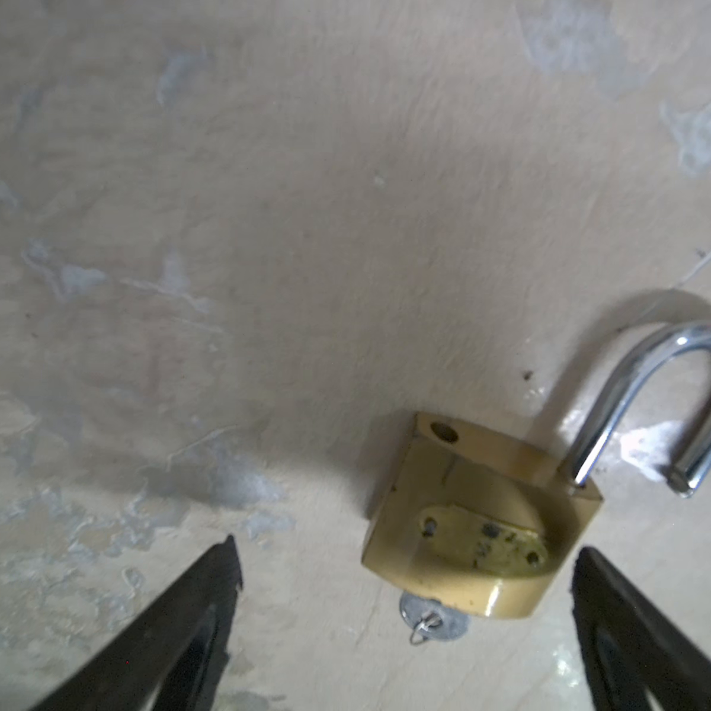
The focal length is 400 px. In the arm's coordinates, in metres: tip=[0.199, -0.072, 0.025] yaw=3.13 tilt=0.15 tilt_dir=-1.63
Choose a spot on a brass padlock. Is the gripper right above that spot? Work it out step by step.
Brass padlock: pixel (479, 523)
Going straight down, the gripper lands at: (401, 573)
Error right in the picture ≈ 0.017 m
Error up in the picture ≈ 0.015 m
Picture right, in the arm's axes = (cos(yaw), sin(yaw)) = (cos(3.13), sin(3.13)) = (-1.000, 0.012)
Picture up, in the arm's axes = (-sin(yaw), cos(yaw)) = (-0.012, -1.000)
Move = error right · picture right + error up · picture up = 0.017 · (-1.000, 0.012) + 0.015 · (-0.012, -1.000) = (-0.017, -0.015) m
New position = tip + move = (0.199, -0.072) + (-0.017, -0.015) = (0.182, -0.087) m
Length of the move = √((-0.017)² + (-0.015)²) = 0.023 m
Lined up (within 0.02 m)? 0.023 ≥ 0.02, so no
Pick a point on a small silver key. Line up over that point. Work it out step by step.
Small silver key: pixel (434, 618)
Going straight down, the gripper lands at: (401, 573)
Error right in the picture ≈ 0.009 m
Error up in the picture ≈ -0.037 m
Picture right, in the arm's axes = (cos(yaw), sin(yaw)) = (cos(3.13), sin(3.13)) = (-1.000, 0.012)
Picture up, in the arm's axes = (-sin(yaw), cos(yaw)) = (-0.012, -1.000)
Move = error right · picture right + error up · picture up = 0.009 · (-1.000, 0.012) + (-0.037) · (-0.012, -1.000) = (-0.009, 0.037) m
New position = tip + move = (0.199, -0.072) + (-0.009, 0.037) = (0.190, -0.035) m
Length of the move = √((-0.009)² + 0.037²) = 0.038 m
Lined up before the move (within 0.02 m)? 0.038 ≥ 0.02, so no
